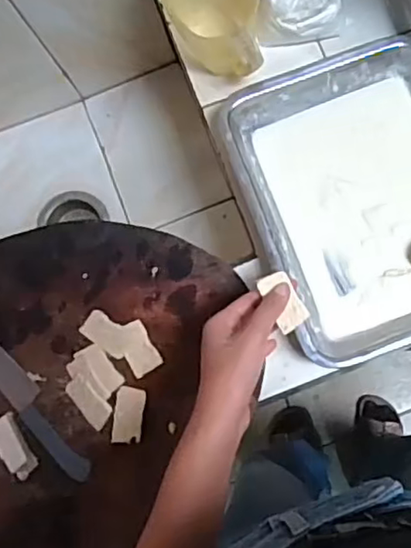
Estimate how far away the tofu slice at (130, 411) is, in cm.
54.0
